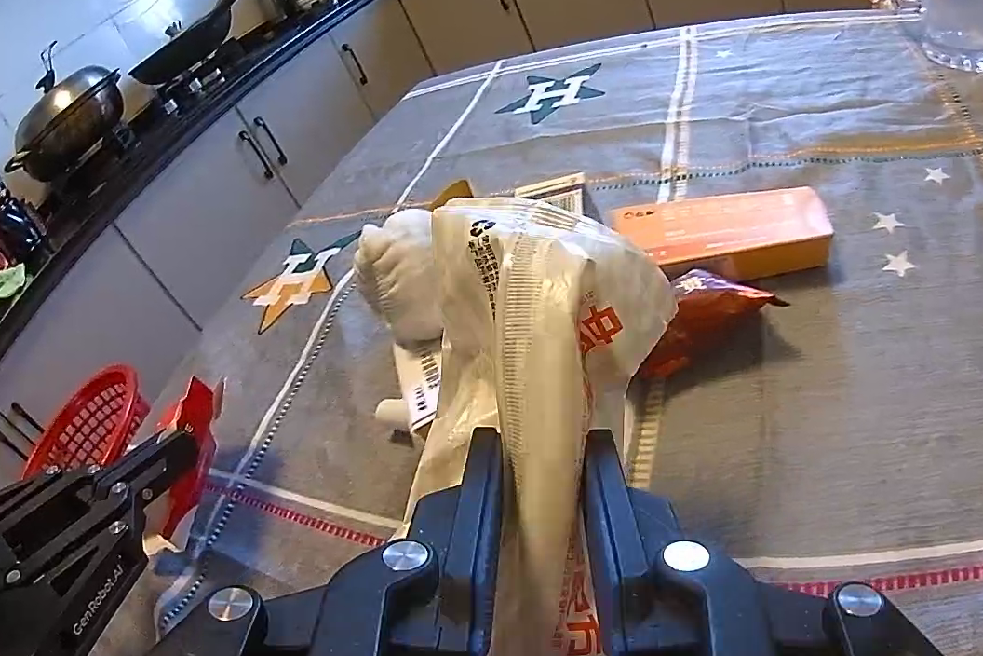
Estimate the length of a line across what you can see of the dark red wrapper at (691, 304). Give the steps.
True span ≈ 3.1 cm
Opposite edges: (675, 279), (716, 343)
Span in pixels = sqrt((716 - 675)^2 + (343 - 279)^2) = 76 px
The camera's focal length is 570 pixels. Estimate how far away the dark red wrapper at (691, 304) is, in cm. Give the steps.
Distance = focal length * true span / span in pixels = 570 * 3.1 / 76 = 23.2 cm
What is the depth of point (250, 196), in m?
1.106
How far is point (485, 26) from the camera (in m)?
1.574
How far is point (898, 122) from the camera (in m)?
0.303
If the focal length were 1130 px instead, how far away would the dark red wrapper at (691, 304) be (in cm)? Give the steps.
Distance = focal length * true span / span in pixels = 1130 * 3.1 / 76 = 46.1 cm
